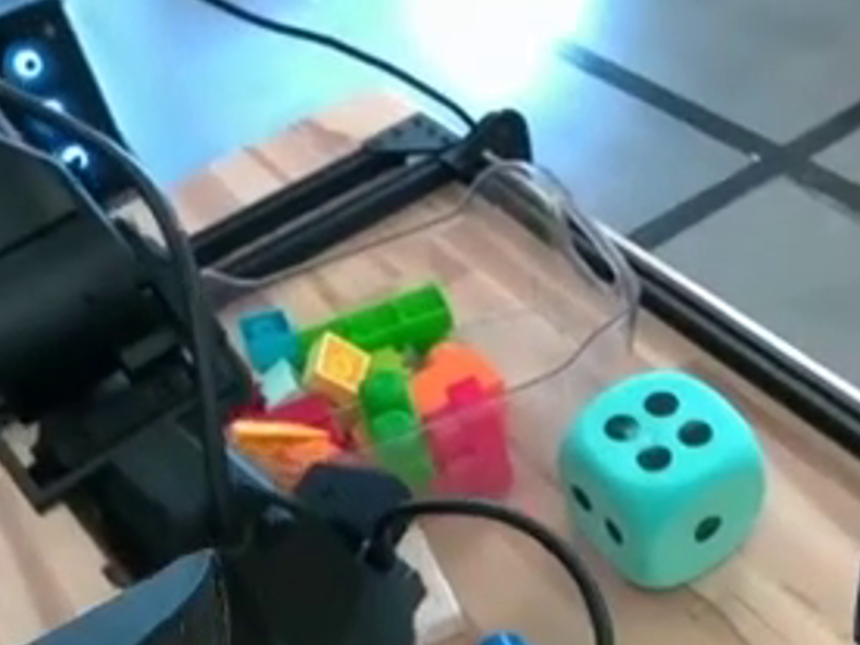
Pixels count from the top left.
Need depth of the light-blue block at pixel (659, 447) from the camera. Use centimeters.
Somewhere near 49.9 centimeters.
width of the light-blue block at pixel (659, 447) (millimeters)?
About 107 millimeters across.
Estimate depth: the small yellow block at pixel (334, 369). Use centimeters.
Around 60.9 centimeters.
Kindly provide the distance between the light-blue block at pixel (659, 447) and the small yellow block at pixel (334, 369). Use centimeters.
They're about 21.1 centimeters apart.
